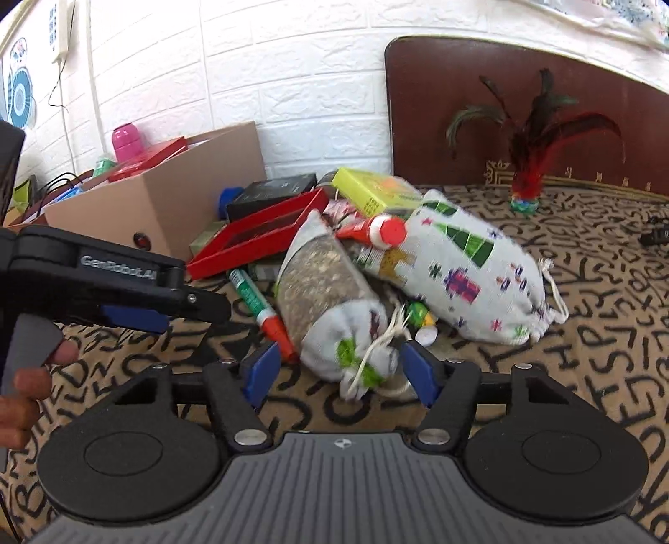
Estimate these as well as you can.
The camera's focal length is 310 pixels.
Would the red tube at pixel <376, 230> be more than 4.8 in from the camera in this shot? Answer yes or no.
yes
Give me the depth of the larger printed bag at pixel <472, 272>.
~7.4 in
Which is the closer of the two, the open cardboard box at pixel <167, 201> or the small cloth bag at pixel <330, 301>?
the small cloth bag
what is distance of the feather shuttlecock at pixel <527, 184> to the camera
~13.5 in
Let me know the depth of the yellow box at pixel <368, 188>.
~10.8 in
